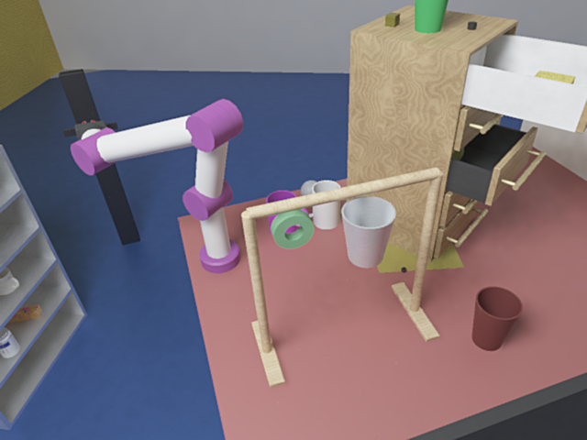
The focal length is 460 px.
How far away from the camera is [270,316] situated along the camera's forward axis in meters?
1.01

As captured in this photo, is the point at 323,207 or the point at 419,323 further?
the point at 323,207

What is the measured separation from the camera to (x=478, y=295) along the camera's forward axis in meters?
0.89

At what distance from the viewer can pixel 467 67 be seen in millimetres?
824

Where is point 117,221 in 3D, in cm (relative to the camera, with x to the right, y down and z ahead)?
(-96.9, 0.8, 253.3)

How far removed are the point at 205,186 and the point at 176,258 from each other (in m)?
1.64

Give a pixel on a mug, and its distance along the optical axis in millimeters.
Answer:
(326, 212), 1205 millimeters

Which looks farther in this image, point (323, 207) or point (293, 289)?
point (323, 207)

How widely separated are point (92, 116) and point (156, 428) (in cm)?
141.4

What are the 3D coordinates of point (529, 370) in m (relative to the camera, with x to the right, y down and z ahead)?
(0.451, 0.288, 0.878)

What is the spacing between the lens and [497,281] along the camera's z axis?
1.06 m

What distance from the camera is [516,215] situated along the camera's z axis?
1.24m

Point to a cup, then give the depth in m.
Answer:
(491, 326), 0.862 m

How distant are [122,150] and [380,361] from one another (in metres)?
0.68

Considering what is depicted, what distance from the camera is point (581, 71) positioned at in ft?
2.94

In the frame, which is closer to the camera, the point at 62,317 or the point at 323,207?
the point at 323,207

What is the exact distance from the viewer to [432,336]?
3.072 feet

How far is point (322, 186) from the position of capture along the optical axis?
123.9 centimetres

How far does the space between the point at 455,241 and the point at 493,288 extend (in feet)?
0.69
